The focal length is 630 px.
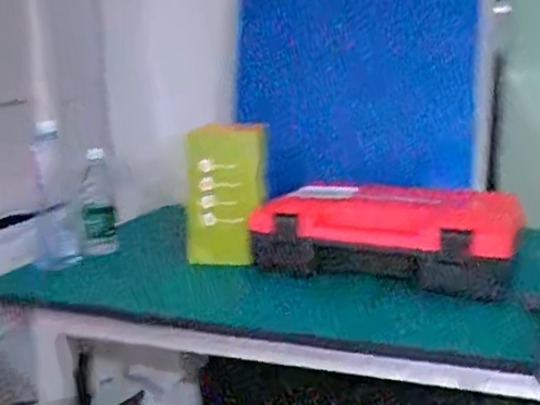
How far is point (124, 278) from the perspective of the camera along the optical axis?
1.02 metres

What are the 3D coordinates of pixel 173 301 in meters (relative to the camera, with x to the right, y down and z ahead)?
(-0.158, 0.162, 1.025)

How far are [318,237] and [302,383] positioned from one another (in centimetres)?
62.1

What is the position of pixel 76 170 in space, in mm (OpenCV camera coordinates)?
(-332, -55, 1069)

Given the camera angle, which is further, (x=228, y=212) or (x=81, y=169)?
(x=81, y=169)

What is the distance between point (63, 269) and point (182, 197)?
290 mm

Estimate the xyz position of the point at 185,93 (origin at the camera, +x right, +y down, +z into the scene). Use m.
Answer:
(-0.140, -0.182, 1.038)

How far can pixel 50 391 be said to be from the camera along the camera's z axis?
3.273 feet

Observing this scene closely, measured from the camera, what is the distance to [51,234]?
3.240ft

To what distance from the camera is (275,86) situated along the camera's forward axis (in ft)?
3.34

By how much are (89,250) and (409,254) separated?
509mm

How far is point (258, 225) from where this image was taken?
3.113 ft

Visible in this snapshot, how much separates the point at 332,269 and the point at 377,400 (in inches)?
25.95

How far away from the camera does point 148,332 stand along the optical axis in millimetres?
852

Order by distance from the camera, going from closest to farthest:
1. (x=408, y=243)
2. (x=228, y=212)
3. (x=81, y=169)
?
(x=408, y=243)
(x=228, y=212)
(x=81, y=169)

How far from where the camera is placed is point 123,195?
1.17 meters

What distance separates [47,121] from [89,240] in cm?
20.6

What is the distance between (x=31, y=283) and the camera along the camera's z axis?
0.96 meters

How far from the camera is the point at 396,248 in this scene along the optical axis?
0.85 metres

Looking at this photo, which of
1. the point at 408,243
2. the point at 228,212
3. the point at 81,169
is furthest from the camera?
the point at 81,169

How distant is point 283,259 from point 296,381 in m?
0.55

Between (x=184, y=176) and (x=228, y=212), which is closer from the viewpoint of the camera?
(x=228, y=212)

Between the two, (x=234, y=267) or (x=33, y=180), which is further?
(x=33, y=180)
